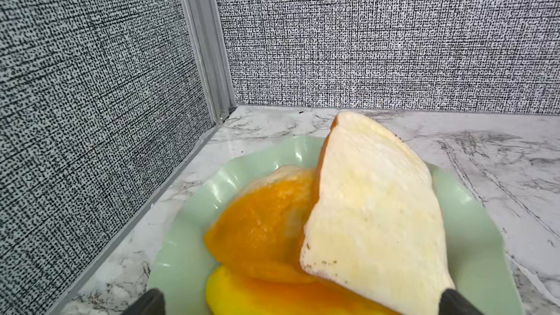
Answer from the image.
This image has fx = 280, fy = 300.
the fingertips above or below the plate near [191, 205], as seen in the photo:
below
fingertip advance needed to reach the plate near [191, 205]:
4.5 in
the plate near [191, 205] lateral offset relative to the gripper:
left by 3.2 in
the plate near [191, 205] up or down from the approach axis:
down
